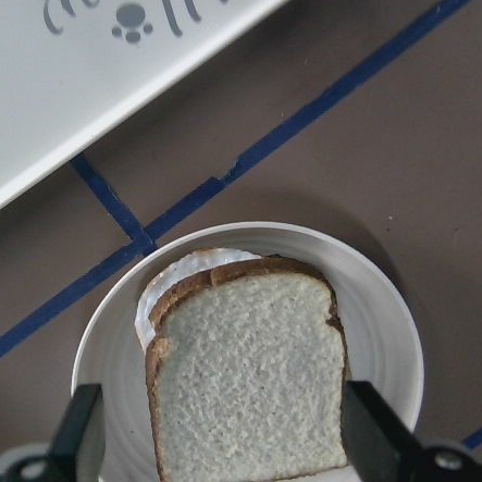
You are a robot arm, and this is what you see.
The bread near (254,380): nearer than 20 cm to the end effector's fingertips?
Yes
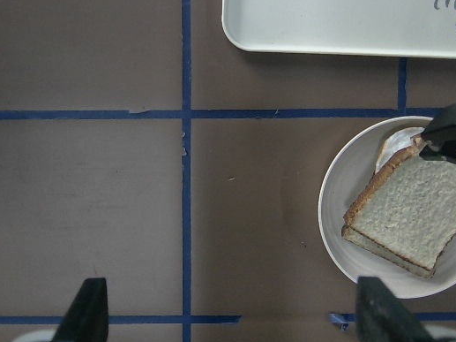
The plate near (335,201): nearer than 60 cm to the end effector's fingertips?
Yes
